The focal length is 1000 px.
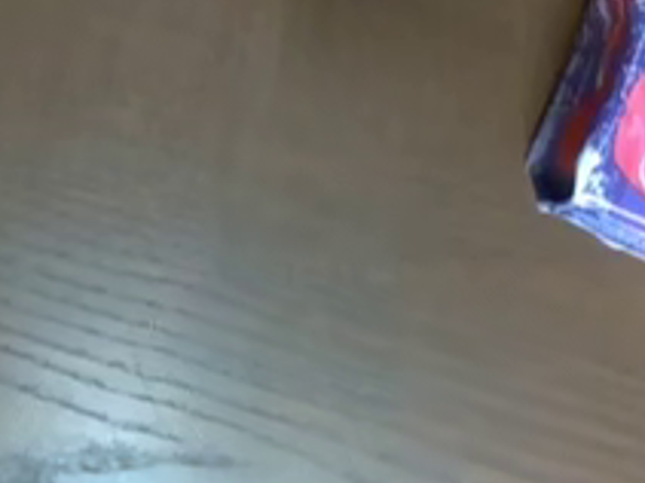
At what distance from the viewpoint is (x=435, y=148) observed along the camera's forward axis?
0.309 metres

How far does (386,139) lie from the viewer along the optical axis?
30.8 cm

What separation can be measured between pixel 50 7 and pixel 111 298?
8.8 cm

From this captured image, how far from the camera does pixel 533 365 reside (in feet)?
1.042

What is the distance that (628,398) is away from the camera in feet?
1.050

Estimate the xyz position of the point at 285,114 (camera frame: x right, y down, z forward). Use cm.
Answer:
(-1.1, -3.9, 30.6)

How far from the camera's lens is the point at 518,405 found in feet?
1.047

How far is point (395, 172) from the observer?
0.309 meters

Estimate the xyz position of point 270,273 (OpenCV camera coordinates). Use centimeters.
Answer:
(-1.5, 1.0, 31.1)

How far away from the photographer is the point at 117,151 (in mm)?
305

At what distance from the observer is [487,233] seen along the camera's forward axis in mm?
312

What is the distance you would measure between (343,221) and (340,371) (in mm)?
48

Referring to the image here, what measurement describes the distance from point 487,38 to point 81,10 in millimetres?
123

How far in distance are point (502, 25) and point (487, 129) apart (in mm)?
33

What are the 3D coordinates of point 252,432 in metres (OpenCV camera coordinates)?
(-0.021, 0.060, 0.317)

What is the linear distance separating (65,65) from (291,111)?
68 mm

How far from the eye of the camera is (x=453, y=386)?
0.318m

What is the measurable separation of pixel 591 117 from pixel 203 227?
0.122 meters
